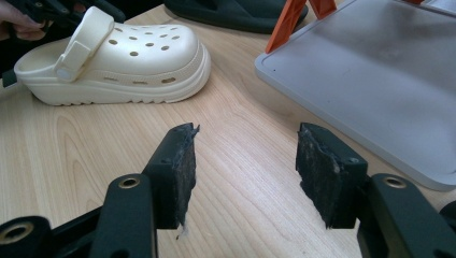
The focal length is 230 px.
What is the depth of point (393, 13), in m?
0.34
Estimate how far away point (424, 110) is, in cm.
23.2
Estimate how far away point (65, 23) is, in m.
0.26
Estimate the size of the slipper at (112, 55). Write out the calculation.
Real size ≈ 23.9 cm
Opposite edges: (22, 57), (207, 53)
Size in the image = √((207 − 22)² + (57 − 53)²) = 185 px
